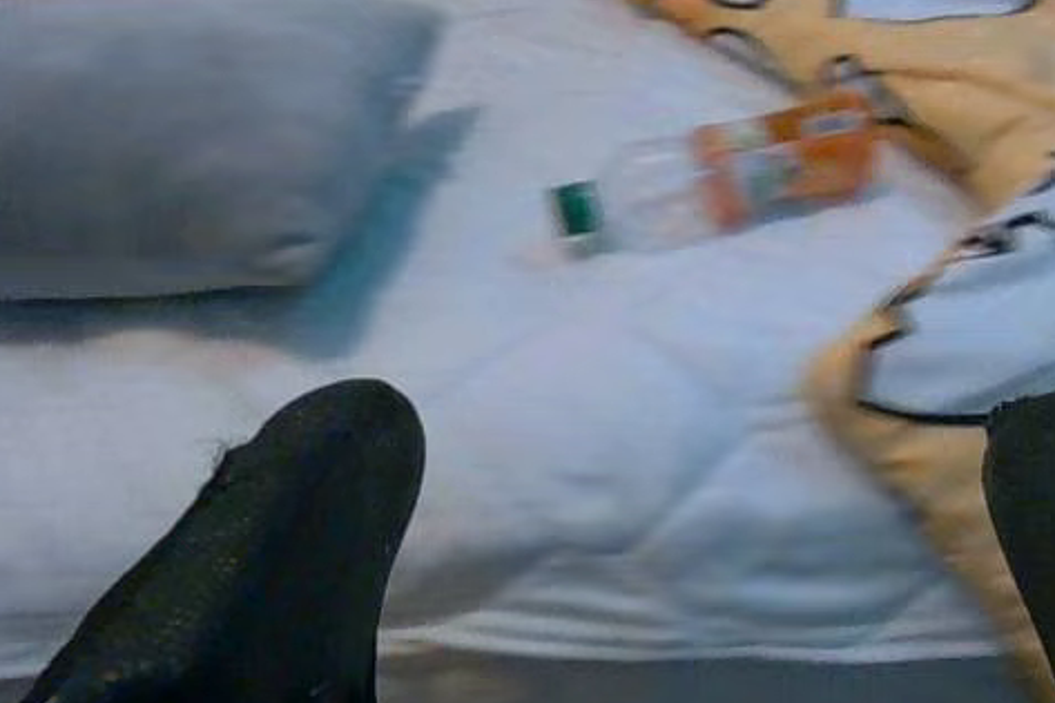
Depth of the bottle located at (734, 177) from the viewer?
~47.4 centimeters

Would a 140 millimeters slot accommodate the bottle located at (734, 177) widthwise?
yes

